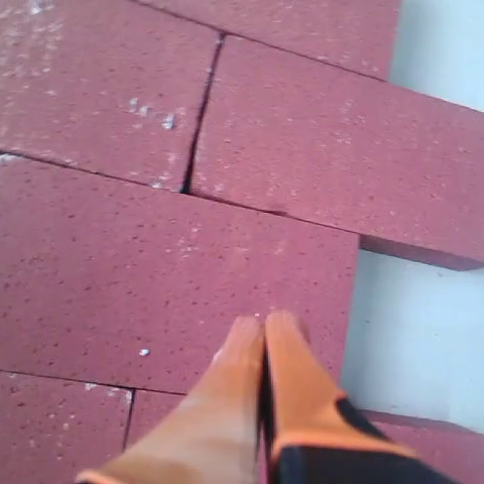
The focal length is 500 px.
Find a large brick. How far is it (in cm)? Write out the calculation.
Location: (86, 269)
Edge pixels: (136, 387), (166, 191)
Span in pixels = sqrt((166 - 136)^2 + (387 - 191)^2) = 198 px
True span ≈ 11.9 cm
Distance from the camera = focal length * true span / span in pixels = 500 * 11.9 / 198 = 30.1 cm
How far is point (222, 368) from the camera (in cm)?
8.9
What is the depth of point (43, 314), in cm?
28.8
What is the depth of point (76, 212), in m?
0.301
